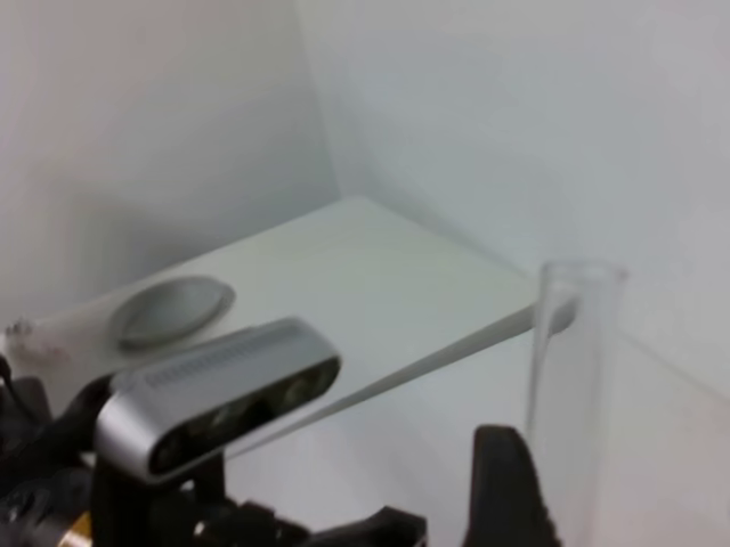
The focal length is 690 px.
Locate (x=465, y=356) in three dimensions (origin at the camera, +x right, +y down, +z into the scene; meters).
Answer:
(0.134, 0.074, 0.825)

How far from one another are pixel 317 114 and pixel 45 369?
73.4 centimetres

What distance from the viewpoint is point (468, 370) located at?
0.764 m

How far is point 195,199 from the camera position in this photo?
1.391 meters

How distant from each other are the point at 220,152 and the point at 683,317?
37.92 inches

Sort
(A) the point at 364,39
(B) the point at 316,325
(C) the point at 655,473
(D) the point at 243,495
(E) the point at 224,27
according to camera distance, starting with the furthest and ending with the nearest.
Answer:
(E) the point at 224,27
(A) the point at 364,39
(B) the point at 316,325
(D) the point at 243,495
(C) the point at 655,473

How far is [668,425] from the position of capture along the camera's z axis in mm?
629

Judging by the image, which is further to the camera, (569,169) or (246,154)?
(246,154)

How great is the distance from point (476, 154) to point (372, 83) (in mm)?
305

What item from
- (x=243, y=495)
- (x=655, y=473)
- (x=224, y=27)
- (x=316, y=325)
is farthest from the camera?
(x=224, y=27)

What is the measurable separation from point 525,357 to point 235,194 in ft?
2.724

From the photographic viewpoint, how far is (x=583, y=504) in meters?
0.583

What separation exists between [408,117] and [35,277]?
2.547ft

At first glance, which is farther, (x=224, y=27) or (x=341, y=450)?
(x=224, y=27)

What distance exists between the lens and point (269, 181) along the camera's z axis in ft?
4.712

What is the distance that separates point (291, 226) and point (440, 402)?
1.964ft

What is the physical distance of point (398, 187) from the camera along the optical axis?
3.907 feet

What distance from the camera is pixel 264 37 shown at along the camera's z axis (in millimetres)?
1318

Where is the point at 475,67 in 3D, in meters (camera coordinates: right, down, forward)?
(0.146, -0.270, 0.834)

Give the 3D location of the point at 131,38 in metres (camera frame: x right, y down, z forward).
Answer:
(-0.388, -0.450, 1.229)

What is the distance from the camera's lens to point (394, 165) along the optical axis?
1176mm

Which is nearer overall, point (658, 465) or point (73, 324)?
point (658, 465)

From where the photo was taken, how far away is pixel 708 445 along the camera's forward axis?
1.966 feet
